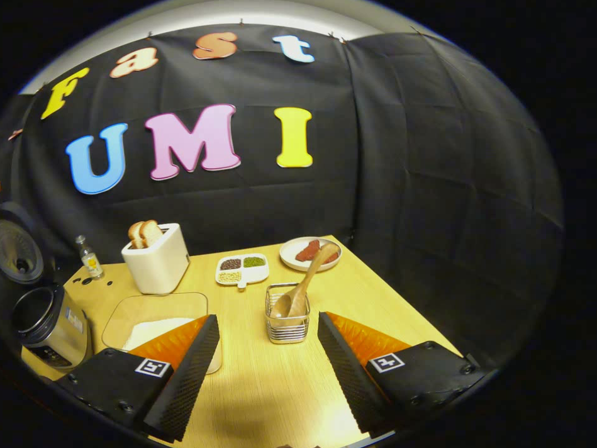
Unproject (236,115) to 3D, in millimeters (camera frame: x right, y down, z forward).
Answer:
(-222, -485, 653)

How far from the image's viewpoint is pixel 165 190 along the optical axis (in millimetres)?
625

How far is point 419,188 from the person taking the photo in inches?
31.68

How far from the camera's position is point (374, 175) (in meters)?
0.950

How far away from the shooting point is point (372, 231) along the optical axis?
3.368 feet

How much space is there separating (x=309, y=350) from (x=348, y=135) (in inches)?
39.20

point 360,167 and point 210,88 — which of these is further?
point 360,167

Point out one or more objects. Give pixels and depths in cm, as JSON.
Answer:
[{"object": "chopstick holder", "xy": [287, 324], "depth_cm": 30.2}, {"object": "wooden spoon", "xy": [305, 283], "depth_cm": 34.8}]

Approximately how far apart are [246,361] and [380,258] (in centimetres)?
91.2

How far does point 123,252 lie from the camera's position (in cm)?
36.4

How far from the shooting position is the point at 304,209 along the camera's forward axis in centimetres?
90.9

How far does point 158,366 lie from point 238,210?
0.763 meters

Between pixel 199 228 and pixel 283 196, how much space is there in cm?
37.9

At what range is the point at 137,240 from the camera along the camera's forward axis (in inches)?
15.60

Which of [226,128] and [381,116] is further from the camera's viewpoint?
[381,116]

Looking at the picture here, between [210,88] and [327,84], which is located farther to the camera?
[327,84]

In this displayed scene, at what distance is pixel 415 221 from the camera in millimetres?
849

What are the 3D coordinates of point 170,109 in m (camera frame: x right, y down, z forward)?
(-0.455, -0.502, 0.524)
